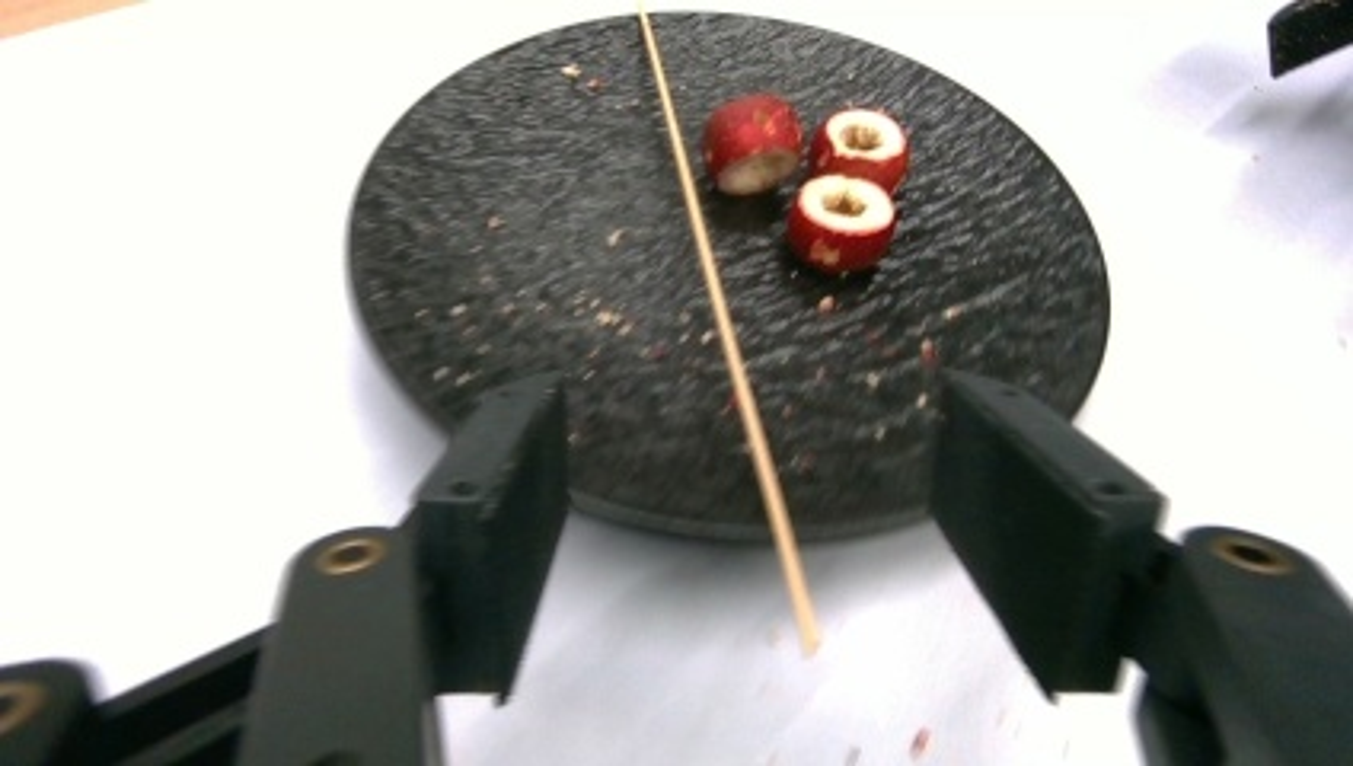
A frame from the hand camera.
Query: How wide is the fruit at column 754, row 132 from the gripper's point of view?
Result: ~2.9 centimeters.
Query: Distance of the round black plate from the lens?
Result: ~18.9 centimeters.
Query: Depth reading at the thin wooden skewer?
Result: ~14.5 centimeters.
